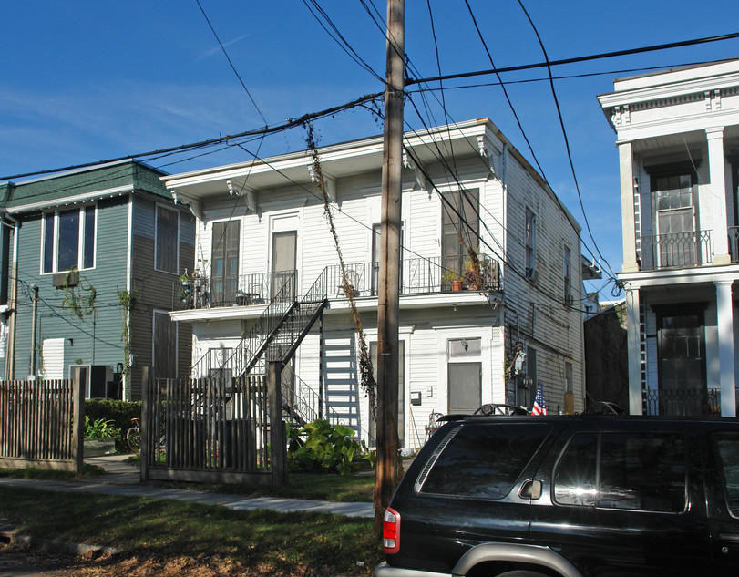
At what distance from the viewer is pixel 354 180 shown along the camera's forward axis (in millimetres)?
19700

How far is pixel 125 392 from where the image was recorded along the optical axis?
73.0ft

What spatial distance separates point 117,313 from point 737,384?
55.9 feet

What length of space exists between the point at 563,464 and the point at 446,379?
13.1m

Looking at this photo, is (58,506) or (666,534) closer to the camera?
(666,534)

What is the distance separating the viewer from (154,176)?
77.3 ft

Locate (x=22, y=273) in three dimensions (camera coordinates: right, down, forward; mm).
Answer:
(-11664, -520, 24816)

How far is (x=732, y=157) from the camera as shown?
1592 centimetres

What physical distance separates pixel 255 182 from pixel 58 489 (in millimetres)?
10683

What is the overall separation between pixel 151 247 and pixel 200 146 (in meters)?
12.0

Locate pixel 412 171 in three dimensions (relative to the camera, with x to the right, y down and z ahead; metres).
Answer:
(1.07, -2.92, 18.65)

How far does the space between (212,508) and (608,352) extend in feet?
74.8

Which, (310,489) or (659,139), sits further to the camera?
(659,139)

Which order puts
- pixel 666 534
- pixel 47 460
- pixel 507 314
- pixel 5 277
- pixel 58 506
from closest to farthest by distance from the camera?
pixel 666 534 < pixel 58 506 < pixel 47 460 < pixel 507 314 < pixel 5 277

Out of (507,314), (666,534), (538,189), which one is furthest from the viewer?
(538,189)

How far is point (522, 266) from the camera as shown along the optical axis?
62.6ft

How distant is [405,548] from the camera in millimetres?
4840

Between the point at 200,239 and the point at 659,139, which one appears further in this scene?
the point at 200,239

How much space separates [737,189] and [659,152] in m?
1.78

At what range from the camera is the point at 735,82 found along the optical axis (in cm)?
1464

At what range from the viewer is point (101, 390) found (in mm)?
22745

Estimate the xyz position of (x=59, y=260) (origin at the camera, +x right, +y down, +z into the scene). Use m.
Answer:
(-10.10, -0.92, 24.09)

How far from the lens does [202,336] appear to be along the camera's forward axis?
21.3 metres
